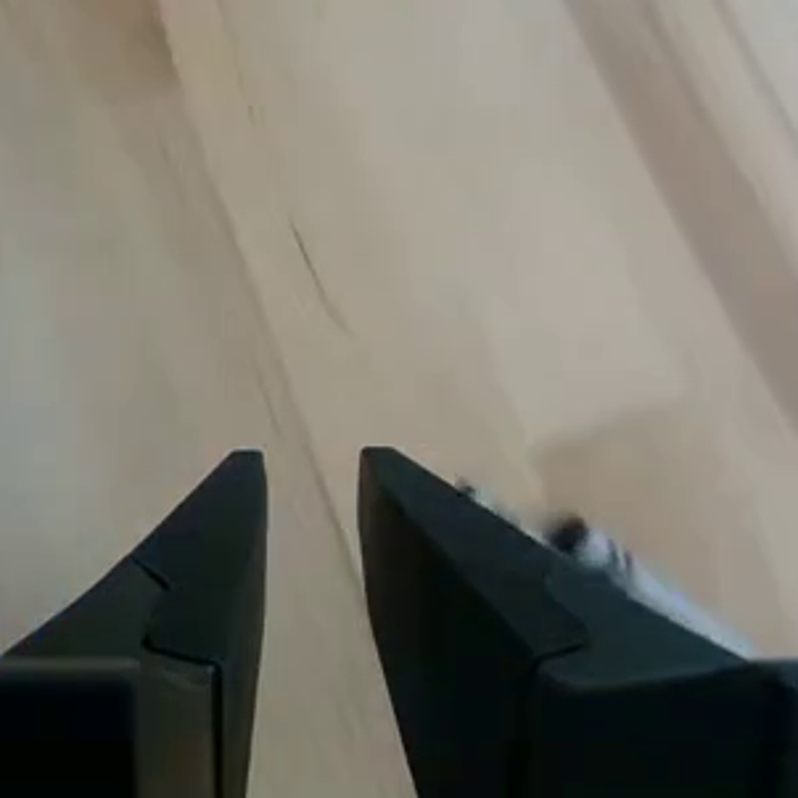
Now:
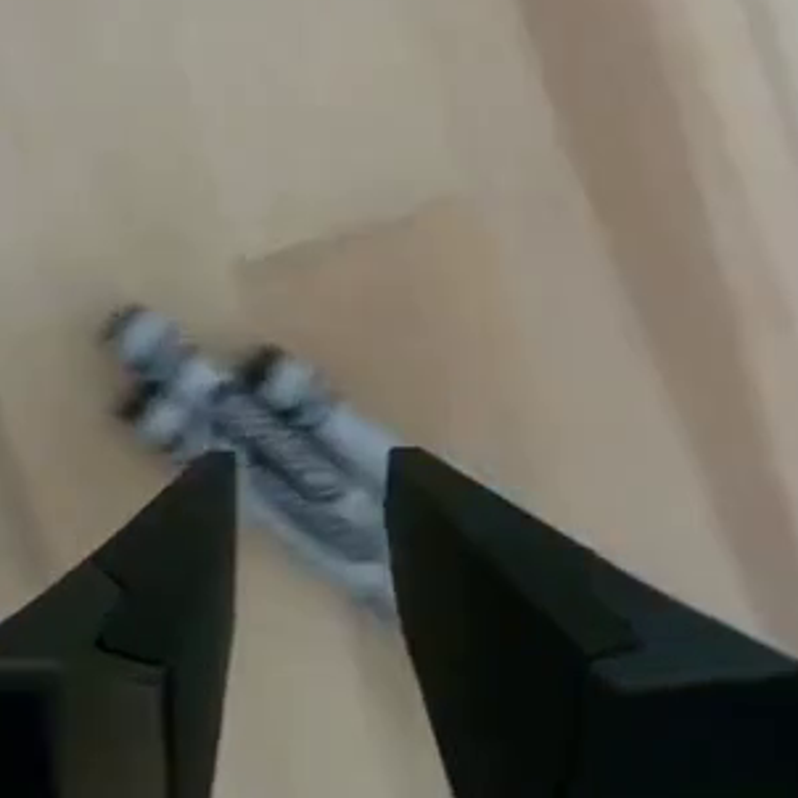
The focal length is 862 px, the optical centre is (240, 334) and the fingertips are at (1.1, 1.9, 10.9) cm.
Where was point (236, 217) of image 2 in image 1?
[519, 412]
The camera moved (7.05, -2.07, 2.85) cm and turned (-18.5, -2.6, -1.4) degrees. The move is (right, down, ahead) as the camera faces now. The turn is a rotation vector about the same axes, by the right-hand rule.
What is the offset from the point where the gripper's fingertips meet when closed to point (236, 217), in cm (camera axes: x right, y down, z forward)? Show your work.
Match in image 1: (519, 412)
Lens distortion: small
Without the rotation = (519, 412) rotated by (18.5, 2.6, 1.4) degrees = (571, 136)
Shift in x = 571 - 236 = 335 px
Pixels from centre = 571 - 240 = 331 px
Depth = (focal length × move right - pixels from centre × move ahead) / shift = (862 × 7.05 - 331 × 2.85) / 335 = (6077.1 - 943.35) / 335 = 5133.75 / 335 = 15.3 cm
Right of the camera = (x - centre x) × depth / focal length = (236 - 240) × 15.3 / 862 = -0.1 cm
Down from the camera = (y - centre y) × depth / focal length = (217 - 334) × 15.3 / 862 = -2.1 cm
From the fingertips = (right, down, depth) - fingertips = (-0.1, -2.1, 15.3) - (1.1, 1.9, 10.9) = (-1.2, -4.0, 4.4) cm
Between the fingers? no
